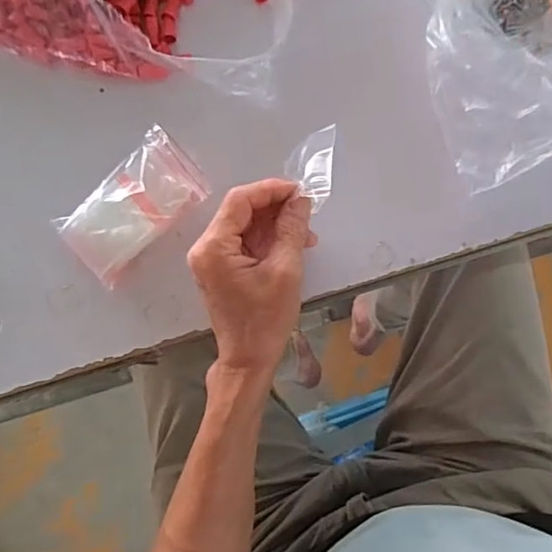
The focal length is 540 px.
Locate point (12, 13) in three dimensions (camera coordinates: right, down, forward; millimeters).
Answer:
(-212, -212, 454)

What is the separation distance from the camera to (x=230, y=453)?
36.1cm

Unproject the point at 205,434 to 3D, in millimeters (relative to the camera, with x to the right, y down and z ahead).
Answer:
(-46, 107, 365)

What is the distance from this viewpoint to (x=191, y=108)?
17.89 inches

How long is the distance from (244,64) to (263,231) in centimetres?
13.0

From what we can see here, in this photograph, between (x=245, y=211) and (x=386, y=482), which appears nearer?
(x=245, y=211)

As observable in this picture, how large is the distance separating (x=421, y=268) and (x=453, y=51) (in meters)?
0.164

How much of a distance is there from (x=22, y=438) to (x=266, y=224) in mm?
1049

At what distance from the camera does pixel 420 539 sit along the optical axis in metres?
0.376

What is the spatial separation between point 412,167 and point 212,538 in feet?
1.154

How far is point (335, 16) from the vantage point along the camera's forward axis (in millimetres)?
471

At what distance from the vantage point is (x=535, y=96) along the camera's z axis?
390mm

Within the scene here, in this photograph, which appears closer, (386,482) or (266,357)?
(266,357)

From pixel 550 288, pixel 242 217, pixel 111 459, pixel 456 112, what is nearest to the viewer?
pixel 242 217

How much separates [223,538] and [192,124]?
31.5 cm

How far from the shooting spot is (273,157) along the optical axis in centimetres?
46.6

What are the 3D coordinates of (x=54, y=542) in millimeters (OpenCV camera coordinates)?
(-488, 591, 1208)

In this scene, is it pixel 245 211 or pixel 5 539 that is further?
pixel 5 539

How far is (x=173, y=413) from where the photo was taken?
53.3 centimetres

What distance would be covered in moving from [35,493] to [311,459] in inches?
34.86

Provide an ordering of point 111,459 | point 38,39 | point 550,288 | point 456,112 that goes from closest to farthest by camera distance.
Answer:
point 456,112, point 38,39, point 550,288, point 111,459

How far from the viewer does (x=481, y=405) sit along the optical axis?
0.503 metres

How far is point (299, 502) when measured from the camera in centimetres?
48.2
